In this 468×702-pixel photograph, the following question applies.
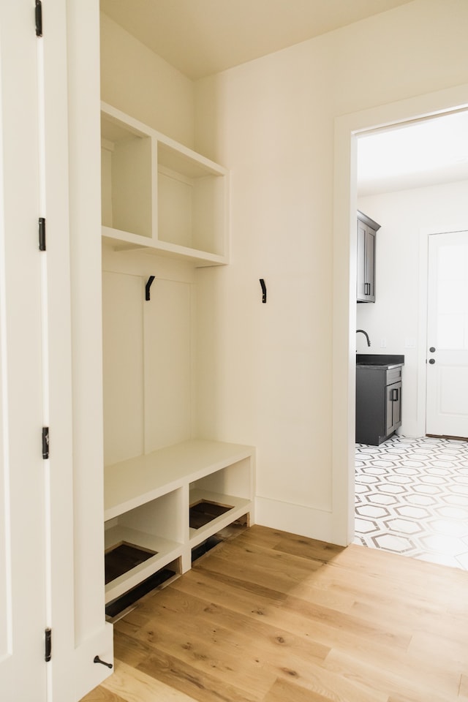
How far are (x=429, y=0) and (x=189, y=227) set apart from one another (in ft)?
5.48

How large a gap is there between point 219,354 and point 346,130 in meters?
1.44

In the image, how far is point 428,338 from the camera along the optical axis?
534 centimetres

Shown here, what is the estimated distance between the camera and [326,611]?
195 centimetres

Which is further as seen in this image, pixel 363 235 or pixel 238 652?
pixel 363 235

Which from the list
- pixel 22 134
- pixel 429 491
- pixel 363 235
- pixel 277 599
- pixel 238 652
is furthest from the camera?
pixel 363 235

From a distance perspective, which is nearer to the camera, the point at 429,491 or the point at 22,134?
the point at 22,134

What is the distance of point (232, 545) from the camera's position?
257 centimetres

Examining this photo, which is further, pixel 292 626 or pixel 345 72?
pixel 345 72

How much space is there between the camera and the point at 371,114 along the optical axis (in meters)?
2.40

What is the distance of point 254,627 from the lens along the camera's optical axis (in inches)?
72.4

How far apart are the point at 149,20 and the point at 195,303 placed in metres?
1.53

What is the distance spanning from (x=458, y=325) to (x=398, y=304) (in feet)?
2.24

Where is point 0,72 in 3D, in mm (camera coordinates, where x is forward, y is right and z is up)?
(1249, -615, 732)

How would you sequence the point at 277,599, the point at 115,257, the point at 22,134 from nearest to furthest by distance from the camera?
1. the point at 22,134
2. the point at 277,599
3. the point at 115,257

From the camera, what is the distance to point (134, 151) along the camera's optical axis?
2305 millimetres

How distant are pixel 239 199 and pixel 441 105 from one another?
117cm

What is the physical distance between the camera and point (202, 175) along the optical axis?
2.91 metres

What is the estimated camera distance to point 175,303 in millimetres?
2877

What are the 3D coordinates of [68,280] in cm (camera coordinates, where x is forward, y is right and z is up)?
(144, -50, 21)

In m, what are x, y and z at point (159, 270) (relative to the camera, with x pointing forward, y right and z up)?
(2.72, -0.43, 0.46)

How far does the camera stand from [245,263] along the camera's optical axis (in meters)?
2.86

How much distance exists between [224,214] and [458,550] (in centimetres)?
229
